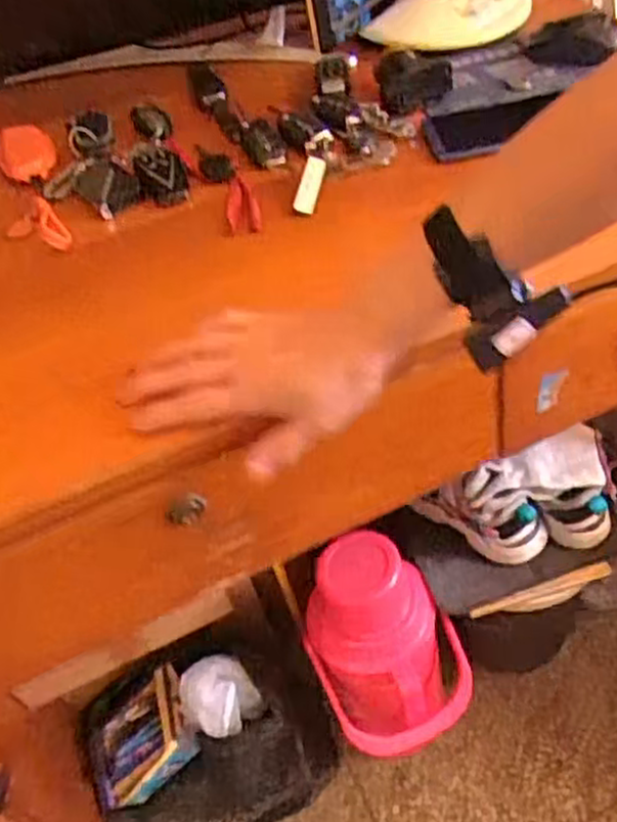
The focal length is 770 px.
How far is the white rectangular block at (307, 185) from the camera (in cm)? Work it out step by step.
Endpoints: (318, 157), (301, 215)
Actual span ≈ 5.3 cm
Span in pixels = √((318 − 301)² + (215 − 157)²) = 60 px
Depth = focal length × actual span ÷ span in pixels = 770 × 5.3 ÷ 60 = 68.0 cm
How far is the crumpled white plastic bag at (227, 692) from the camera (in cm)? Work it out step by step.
Endpoints: (192, 663), (238, 733)
Actual span ≈ 10.3 cm
Span in pixels = √((238 − 192)² + (733 − 663)²) = 84 px
Depth = focal length × actual span ÷ span in pixels = 770 × 10.3 ÷ 84 = 94.4 cm
